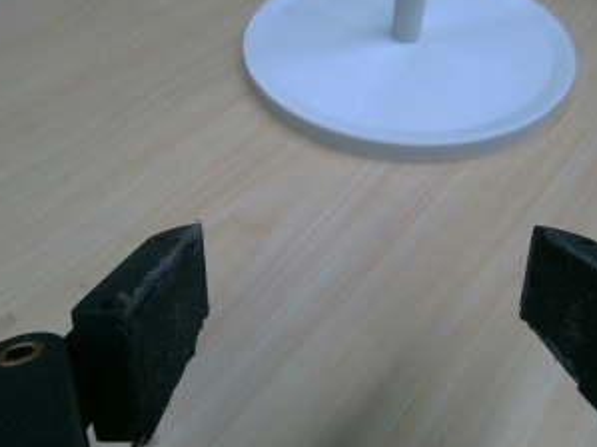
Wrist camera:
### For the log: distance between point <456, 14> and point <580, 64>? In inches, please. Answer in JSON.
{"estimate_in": 3.5}

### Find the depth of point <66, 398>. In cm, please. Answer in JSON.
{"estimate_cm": 5.6}

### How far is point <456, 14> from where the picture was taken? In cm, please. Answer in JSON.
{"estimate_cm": 29.8}

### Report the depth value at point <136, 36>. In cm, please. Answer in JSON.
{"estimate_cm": 31.2}

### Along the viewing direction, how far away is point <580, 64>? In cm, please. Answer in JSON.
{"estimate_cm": 26.2}

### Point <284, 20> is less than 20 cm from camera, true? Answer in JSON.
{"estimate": false}

